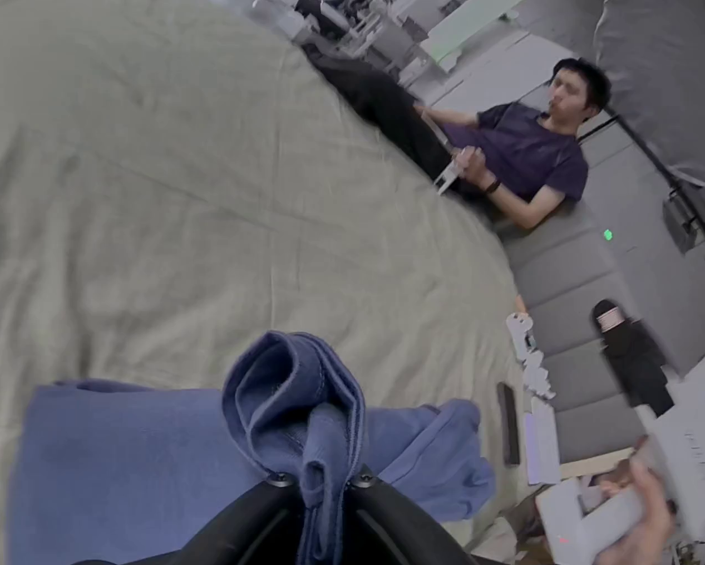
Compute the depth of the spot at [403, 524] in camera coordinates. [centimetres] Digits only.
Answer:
6.1
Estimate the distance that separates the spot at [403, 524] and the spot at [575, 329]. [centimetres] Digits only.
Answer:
95.8
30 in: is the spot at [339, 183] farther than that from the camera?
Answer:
no
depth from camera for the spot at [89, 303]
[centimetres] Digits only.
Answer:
16.3
